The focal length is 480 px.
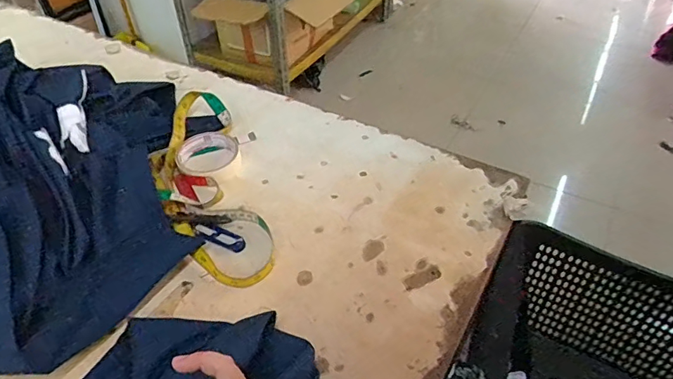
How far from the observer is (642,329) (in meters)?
1.076

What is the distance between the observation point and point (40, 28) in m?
0.934

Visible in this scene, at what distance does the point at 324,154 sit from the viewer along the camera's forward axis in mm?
659

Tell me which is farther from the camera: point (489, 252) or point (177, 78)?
point (177, 78)

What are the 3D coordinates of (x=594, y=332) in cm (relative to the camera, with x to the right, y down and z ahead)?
(62.7, 34.7, 115.5)

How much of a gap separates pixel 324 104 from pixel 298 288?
1560 millimetres

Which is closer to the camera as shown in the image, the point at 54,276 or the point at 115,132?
the point at 54,276

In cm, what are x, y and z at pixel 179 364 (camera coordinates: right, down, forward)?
(-10.2, 11.4, 30.9)

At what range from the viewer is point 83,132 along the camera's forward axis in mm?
616

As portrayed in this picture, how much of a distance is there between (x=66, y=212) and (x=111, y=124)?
0.166 m

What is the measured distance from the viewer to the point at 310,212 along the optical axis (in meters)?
0.581

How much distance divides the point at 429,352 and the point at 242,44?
1.651 metres

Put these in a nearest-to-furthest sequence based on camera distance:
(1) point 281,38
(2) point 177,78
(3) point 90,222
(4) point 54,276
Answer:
1. (4) point 54,276
2. (3) point 90,222
3. (2) point 177,78
4. (1) point 281,38

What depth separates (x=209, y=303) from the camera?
495 millimetres

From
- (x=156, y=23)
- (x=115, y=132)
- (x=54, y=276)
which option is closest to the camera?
(x=54, y=276)

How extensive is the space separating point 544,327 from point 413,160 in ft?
2.691

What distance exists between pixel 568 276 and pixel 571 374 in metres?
0.298

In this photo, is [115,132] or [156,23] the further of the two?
[156,23]

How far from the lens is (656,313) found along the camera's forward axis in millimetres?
1034

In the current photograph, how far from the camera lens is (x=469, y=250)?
537 millimetres

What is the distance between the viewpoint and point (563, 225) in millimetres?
1718

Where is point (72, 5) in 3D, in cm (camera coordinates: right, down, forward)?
(-113.9, -79.4, 205.3)

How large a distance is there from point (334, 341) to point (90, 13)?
217.5 centimetres
